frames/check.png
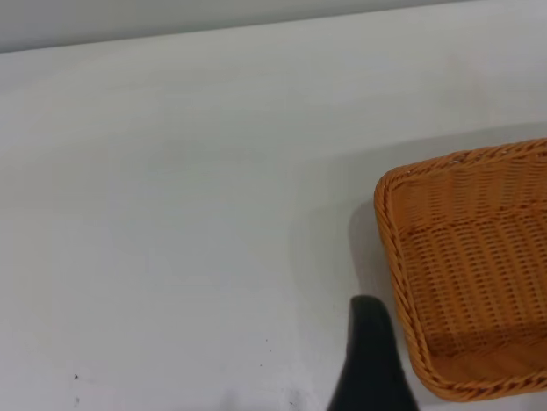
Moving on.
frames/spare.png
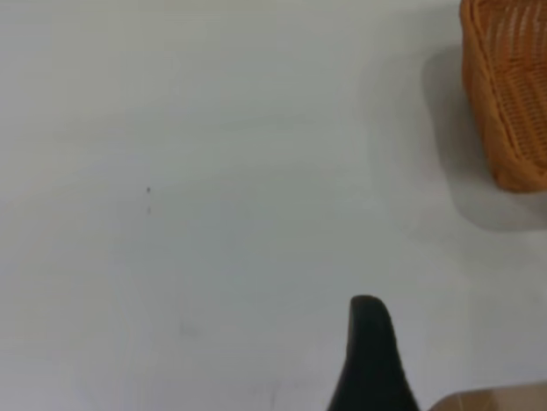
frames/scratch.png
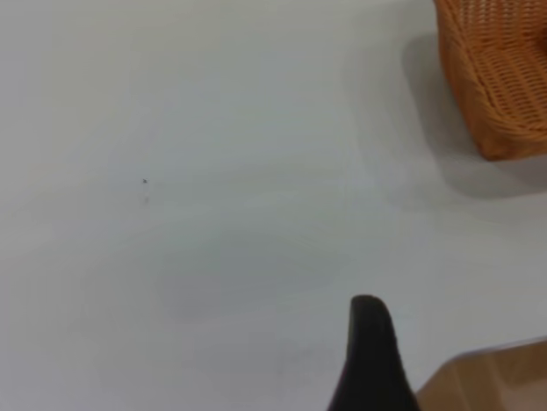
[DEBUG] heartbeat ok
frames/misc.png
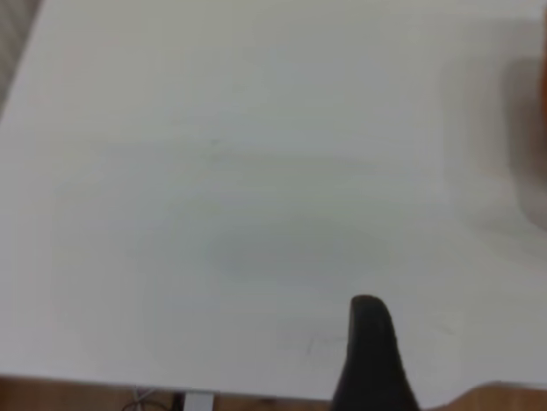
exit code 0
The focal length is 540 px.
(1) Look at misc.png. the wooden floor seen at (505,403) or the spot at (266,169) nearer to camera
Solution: the spot at (266,169)
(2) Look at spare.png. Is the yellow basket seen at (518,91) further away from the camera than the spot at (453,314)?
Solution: yes
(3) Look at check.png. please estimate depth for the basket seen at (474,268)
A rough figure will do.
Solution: 522 millimeters
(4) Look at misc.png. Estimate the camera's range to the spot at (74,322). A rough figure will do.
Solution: 423 millimeters
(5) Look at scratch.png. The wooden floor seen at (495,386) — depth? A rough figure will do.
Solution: 406 millimeters
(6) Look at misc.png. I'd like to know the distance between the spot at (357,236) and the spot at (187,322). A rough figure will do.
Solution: 159 millimeters
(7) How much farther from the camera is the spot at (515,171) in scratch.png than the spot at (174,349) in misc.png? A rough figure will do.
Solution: 80 millimeters
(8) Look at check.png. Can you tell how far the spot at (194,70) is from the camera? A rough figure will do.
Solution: 617 millimeters
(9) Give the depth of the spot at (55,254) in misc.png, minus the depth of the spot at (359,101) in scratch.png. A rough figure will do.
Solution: -86 millimeters
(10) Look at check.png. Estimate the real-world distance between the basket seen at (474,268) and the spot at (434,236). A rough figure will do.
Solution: 48 millimeters
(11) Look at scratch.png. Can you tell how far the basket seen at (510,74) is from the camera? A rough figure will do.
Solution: 534 millimeters
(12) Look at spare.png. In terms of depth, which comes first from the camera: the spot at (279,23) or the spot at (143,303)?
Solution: the spot at (143,303)
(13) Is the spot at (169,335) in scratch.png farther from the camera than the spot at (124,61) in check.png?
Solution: no
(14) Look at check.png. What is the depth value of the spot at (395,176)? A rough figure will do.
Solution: 471 millimeters
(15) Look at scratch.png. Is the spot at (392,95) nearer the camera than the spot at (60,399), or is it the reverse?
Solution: the spot at (60,399)
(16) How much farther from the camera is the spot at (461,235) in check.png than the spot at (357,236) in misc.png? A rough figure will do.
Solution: 77 millimeters
